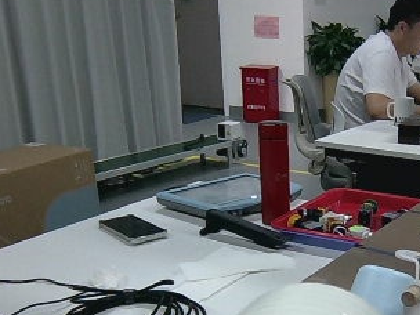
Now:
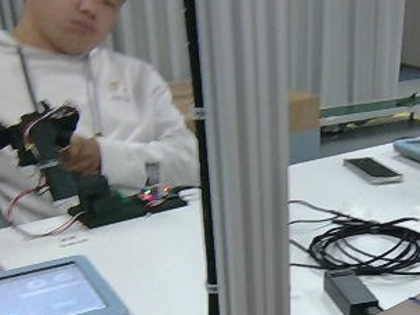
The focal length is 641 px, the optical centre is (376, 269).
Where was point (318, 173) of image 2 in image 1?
[68, 241]
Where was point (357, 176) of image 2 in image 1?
[113, 238]
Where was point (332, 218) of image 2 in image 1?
[75, 296]
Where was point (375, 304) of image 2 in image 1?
out of view
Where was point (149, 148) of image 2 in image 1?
out of view
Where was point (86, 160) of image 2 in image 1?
out of view
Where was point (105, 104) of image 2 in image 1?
out of view
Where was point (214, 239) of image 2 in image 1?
out of view
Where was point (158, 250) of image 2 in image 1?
out of view
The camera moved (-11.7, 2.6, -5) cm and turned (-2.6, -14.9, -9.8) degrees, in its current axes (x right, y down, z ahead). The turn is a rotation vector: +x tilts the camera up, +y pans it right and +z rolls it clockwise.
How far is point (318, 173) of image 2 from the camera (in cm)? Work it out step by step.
Match in image 1: (68, 241)
Lens distortion: small
Without the rotation = (68, 241) rotated by (2.6, 14.9, 9.8) degrees = (263, 181)
Shift in x = 263 - 318 = -55 px
Pixels from centre = 263 - 376 = -113 px
Depth = (focal length × move right - pixels from centre × move ahead) / shift = (641 × (-11.7) - (-113) × (-5)) / (-55) = (-7499.7 - 565) / (-55) = -8064.7 / (-55) = 146.6 cm
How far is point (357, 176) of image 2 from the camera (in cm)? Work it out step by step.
Match in image 1: (113, 238)
Lens distortion: small
Without the rotation = (113, 238) rotated by (2.6, 14.9, 9.8) degrees = (302, 184)
Shift in x = 302 - 357 = -55 px
Pixels from centre = 302 - 376 = -74 px
Depth = (focal length × move right - pixels from centre × move ahead) / shift = (641 × (-11.7) - (-74) × (-5)) / (-55) = (-7499.7 - 370) / (-55) = -7869.7 / (-55) = 143.1 cm
